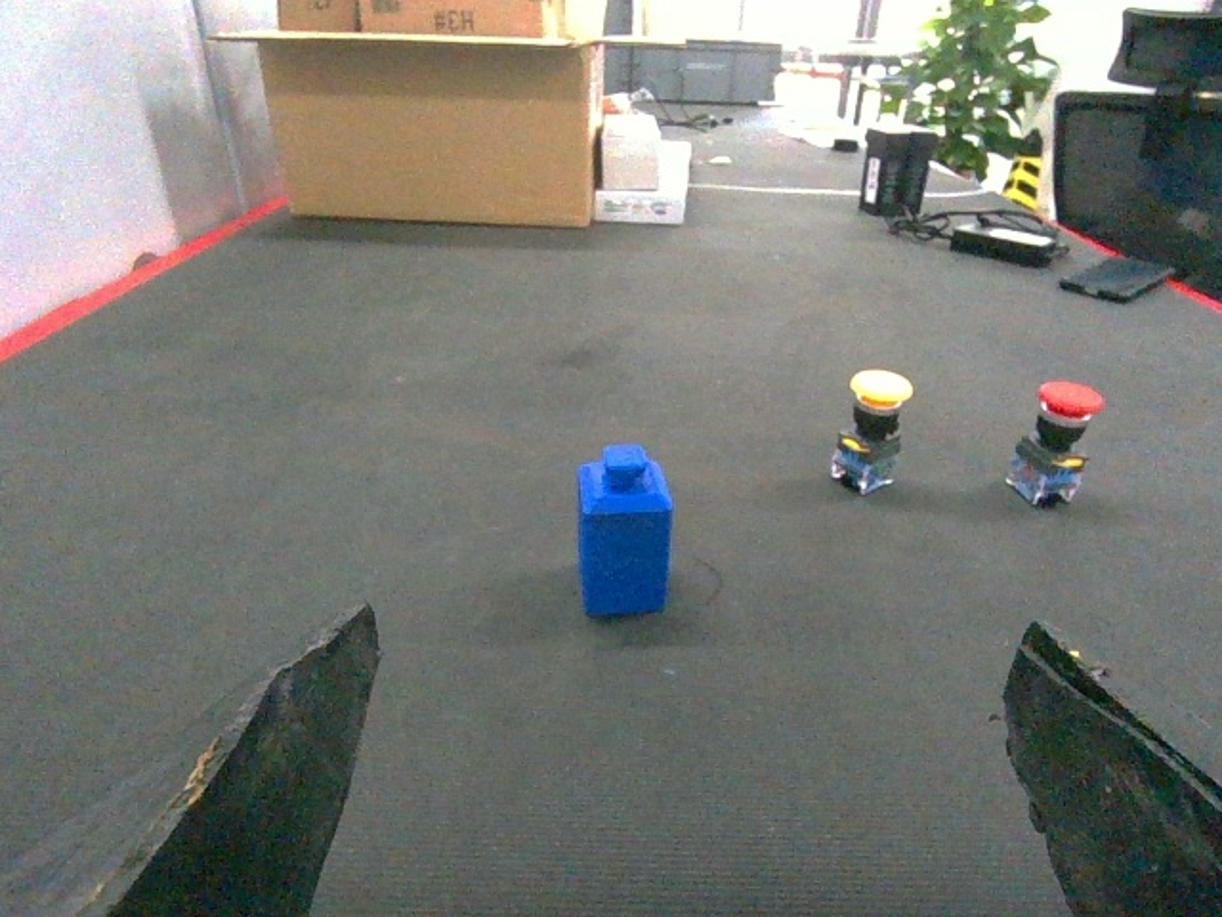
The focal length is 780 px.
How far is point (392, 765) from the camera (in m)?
0.338
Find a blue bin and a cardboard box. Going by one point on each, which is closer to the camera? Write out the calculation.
Blue bin: pixel (625, 507), depth ~ 38.9 cm
Cardboard box: pixel (663, 205), depth ~ 118.0 cm
Compare the depths: 38.9 < 118.0
Closer to the camera: blue bin
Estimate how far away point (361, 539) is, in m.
0.477
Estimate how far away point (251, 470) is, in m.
0.545
